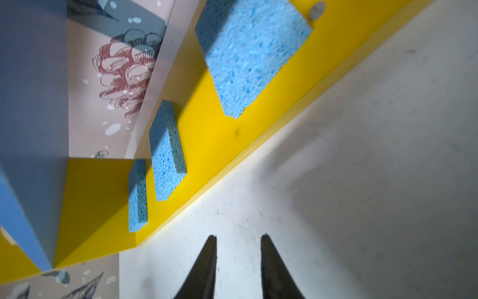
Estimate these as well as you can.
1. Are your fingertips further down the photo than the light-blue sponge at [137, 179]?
yes
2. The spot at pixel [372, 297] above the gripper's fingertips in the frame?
no
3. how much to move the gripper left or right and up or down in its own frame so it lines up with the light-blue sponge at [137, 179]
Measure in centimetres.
left 20, down 11
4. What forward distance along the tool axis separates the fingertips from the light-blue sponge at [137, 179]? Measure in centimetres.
20
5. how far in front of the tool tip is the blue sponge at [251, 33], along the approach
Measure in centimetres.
8
